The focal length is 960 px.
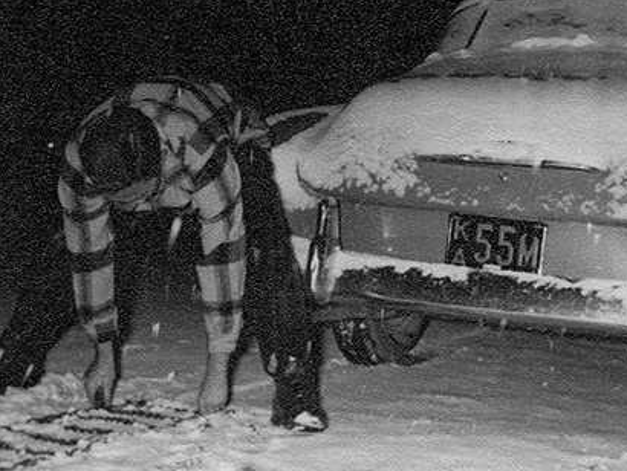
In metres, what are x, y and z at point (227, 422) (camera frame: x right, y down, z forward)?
(-0.35, 0.76, 3.87)

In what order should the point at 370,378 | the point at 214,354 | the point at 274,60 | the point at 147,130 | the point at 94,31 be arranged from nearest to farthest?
the point at 147,130 → the point at 214,354 → the point at 370,378 → the point at 94,31 → the point at 274,60

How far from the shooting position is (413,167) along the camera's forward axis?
388cm

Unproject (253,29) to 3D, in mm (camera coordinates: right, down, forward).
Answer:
(-654, -2235, 10648)

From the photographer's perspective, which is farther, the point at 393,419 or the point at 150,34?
the point at 150,34

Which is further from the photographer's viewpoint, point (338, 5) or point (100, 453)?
point (338, 5)

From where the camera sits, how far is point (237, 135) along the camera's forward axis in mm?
3860

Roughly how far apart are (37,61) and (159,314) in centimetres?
344

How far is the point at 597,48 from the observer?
15.4ft

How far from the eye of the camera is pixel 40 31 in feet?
28.5

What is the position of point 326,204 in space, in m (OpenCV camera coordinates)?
(0.06, -0.13, 4.17)

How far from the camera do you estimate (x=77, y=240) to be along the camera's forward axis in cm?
368

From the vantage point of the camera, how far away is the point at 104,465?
3318mm

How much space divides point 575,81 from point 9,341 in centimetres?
262

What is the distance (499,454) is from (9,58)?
6.41 m

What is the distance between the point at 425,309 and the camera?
3897 mm

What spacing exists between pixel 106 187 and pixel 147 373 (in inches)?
62.8

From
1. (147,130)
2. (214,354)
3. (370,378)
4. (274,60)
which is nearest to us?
(147,130)

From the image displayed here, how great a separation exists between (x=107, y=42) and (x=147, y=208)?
5.87 meters

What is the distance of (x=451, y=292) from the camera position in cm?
383

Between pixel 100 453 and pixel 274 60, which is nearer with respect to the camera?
pixel 100 453

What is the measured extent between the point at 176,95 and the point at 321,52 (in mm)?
8235

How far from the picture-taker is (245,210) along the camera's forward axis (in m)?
3.83
